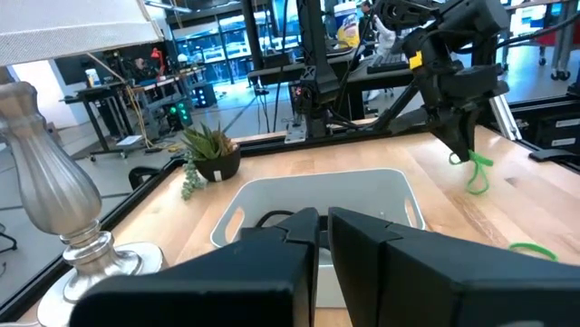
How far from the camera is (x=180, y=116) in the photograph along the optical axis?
4299 mm

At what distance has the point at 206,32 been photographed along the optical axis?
4.27 metres

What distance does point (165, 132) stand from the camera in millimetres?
4242

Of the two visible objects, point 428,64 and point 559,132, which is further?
point 559,132

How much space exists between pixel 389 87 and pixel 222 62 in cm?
381.2

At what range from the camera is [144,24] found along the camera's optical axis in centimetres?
24.6

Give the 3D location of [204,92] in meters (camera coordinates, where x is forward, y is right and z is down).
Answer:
(4.465, -1.338, -1.135)

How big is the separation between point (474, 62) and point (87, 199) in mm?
705

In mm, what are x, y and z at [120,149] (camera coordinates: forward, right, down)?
(3671, -2166, -220)

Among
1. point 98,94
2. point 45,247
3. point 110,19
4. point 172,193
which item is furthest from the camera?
point 98,94

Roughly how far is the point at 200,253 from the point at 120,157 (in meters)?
4.11

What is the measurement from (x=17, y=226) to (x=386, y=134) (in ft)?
10.69

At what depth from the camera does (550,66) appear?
11.754 ft

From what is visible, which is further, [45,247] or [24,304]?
[45,247]

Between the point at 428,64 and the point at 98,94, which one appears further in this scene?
the point at 98,94

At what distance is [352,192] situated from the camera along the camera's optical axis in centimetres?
36.5

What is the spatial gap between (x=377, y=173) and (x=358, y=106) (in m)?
0.91

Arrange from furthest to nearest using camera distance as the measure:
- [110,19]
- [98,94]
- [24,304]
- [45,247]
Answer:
[98,94]
[45,247]
[24,304]
[110,19]

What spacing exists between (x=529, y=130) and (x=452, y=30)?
406mm

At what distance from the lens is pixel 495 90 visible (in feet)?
1.37

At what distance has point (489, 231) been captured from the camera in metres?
0.34

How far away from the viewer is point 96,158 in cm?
406.6

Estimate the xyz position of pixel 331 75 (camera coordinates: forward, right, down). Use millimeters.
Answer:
(652, 87, -202)
